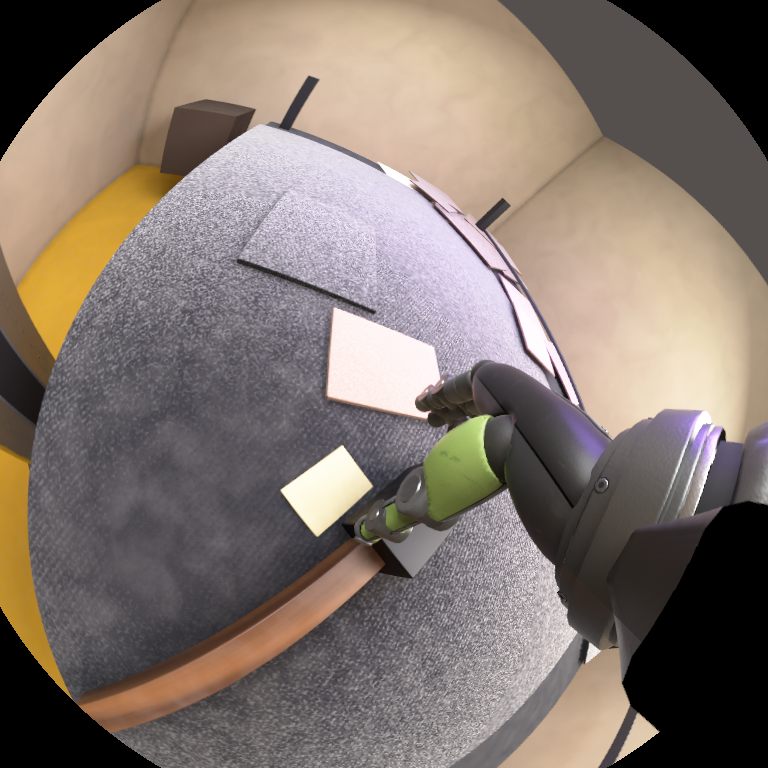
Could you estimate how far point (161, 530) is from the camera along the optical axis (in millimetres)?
150

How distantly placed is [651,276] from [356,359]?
2.286 m

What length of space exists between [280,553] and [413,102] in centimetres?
256.1

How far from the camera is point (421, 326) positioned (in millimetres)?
506

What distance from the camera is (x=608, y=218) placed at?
1.387m

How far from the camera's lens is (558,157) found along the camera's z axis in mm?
1565

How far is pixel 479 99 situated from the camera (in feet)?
3.824

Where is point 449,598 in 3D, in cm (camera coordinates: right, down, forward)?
(8.7, 28.5, 26.8)

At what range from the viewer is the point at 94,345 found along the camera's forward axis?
16.4 cm

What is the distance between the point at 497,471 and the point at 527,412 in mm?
22

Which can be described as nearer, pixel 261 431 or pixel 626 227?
pixel 261 431

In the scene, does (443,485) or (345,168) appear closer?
(443,485)

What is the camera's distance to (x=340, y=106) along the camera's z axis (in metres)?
1.210

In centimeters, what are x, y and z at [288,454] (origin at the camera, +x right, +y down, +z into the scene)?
(-9.9, 7.3, 25.8)

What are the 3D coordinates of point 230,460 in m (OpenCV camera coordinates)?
(-0.147, 0.073, 0.220)

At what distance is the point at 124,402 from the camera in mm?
173

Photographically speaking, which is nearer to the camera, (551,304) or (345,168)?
(345,168)

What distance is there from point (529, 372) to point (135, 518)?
0.928 m

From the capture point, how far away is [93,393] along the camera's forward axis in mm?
152

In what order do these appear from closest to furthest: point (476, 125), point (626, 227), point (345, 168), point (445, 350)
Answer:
point (445, 350), point (345, 168), point (626, 227), point (476, 125)

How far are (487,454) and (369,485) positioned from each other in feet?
0.767

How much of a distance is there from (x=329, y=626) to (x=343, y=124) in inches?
100.44

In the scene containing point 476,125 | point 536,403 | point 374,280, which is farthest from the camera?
point 476,125
